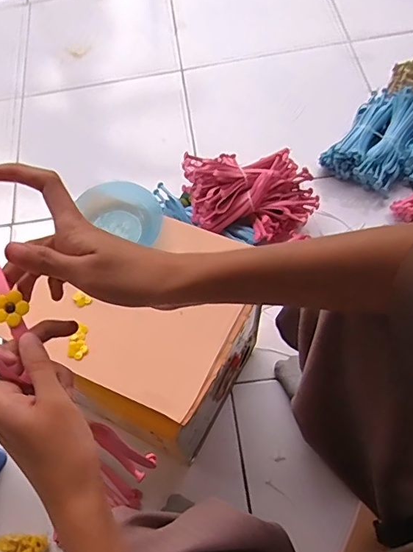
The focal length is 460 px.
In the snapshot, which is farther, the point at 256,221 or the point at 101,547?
the point at 256,221

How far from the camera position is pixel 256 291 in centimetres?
31.1

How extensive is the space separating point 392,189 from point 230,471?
596 mm

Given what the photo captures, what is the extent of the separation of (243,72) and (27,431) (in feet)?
3.495

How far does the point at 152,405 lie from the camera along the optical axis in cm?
48.0

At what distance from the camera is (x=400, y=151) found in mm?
892

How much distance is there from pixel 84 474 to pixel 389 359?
243 millimetres

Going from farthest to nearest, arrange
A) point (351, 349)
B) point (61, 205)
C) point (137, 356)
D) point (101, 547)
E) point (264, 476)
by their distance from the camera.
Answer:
point (264, 476), point (137, 356), point (351, 349), point (61, 205), point (101, 547)

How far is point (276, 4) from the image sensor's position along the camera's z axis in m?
1.262

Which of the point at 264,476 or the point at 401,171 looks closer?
the point at 264,476

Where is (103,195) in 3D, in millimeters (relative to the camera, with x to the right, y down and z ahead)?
(-142, -104, 621)

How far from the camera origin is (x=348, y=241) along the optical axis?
0.321 metres

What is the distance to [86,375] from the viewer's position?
0.499 metres

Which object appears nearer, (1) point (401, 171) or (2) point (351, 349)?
(2) point (351, 349)

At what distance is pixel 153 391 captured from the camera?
0.491 meters

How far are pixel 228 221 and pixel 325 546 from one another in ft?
1.779

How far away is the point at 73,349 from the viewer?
0.515m

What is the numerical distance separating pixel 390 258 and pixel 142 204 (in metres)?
0.365

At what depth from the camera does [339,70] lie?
1.093 metres

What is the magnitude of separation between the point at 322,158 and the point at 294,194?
12.8 centimetres

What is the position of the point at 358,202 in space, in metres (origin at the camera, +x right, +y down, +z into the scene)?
(0.287, -0.132, 0.935)

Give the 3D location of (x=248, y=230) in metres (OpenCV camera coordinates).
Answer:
(0.072, -0.076, 0.857)

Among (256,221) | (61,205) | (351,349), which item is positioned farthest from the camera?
(256,221)
